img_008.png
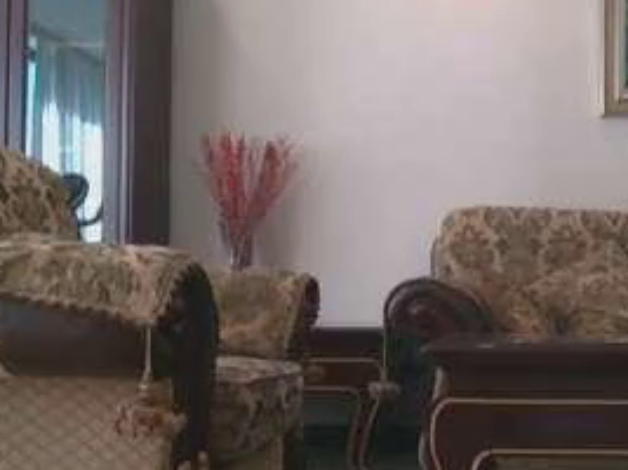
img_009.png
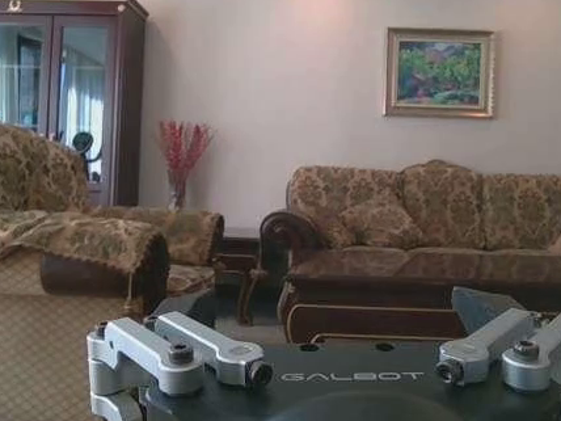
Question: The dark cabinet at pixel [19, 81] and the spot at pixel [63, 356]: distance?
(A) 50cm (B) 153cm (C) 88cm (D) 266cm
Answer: D

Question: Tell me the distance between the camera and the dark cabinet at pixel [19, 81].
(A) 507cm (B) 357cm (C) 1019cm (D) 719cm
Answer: B

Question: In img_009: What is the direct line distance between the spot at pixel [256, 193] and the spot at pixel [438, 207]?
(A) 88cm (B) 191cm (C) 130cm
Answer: C

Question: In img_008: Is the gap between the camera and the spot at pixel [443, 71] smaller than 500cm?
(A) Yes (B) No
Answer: A

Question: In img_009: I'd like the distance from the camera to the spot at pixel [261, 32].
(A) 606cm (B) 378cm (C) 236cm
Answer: B

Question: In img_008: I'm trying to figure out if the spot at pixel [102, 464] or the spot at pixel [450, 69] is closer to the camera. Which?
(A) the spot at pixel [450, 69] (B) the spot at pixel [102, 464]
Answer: B

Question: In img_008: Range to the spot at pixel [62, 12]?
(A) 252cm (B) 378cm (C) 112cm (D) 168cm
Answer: B

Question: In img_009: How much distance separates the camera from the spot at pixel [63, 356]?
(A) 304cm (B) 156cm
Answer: B

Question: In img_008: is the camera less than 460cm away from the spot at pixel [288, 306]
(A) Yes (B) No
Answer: A

